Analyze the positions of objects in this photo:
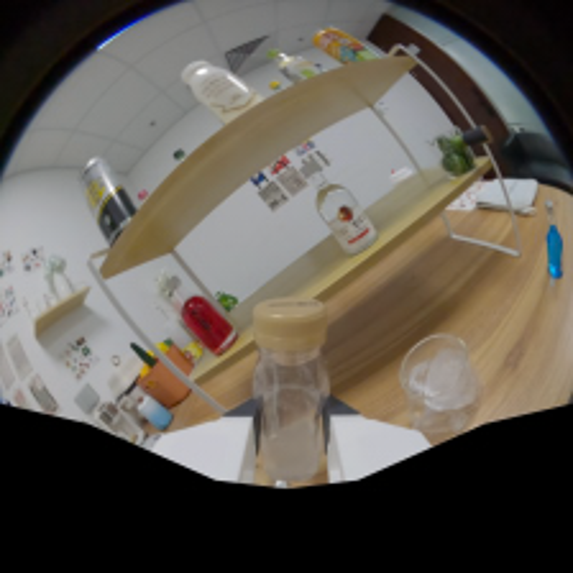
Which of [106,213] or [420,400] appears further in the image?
[106,213]

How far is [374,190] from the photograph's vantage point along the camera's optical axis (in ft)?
6.140

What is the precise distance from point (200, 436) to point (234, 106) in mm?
254

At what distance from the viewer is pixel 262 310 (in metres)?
0.096

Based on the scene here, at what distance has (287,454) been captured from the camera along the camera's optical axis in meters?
0.103

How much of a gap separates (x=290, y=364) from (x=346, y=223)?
0.144 m

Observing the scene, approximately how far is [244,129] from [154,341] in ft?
4.171

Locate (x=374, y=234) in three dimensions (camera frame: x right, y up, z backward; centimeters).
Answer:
(8.5, 5.2, -20.0)

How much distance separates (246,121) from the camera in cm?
15.1

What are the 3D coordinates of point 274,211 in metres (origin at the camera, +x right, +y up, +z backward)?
(-0.105, 0.692, -1.926)

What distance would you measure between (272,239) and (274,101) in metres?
1.885

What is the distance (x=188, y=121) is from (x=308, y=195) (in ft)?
4.956

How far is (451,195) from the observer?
16.5 centimetres

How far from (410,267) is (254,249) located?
173.2 centimetres

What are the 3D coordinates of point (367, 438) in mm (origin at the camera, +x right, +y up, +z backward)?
(31, -59, -68)

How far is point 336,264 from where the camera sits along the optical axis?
22.3 cm

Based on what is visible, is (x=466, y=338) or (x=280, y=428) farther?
(x=466, y=338)

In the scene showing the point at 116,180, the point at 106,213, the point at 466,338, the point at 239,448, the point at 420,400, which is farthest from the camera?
the point at 116,180

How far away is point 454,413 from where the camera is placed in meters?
0.116

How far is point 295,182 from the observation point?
185.0 cm

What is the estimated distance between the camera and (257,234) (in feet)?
6.514

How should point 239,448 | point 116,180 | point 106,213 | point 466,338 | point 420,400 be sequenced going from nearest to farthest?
point 239,448 → point 420,400 → point 106,213 → point 466,338 → point 116,180

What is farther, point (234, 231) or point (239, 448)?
point (234, 231)
